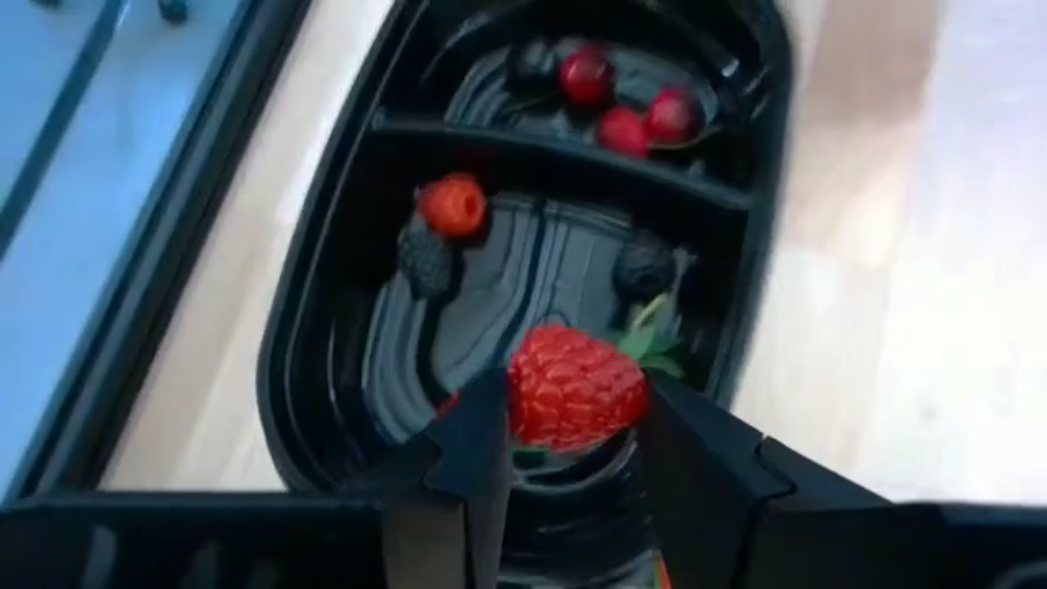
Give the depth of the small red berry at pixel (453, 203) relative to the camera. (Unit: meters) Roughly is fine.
0.21 m.
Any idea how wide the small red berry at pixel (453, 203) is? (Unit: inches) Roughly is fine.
1 in.
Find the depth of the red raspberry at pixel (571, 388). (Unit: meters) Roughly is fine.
0.09 m.
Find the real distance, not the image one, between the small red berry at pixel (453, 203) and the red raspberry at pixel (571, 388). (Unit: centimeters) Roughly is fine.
14 cm.
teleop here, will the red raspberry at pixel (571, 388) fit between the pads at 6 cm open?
Yes.
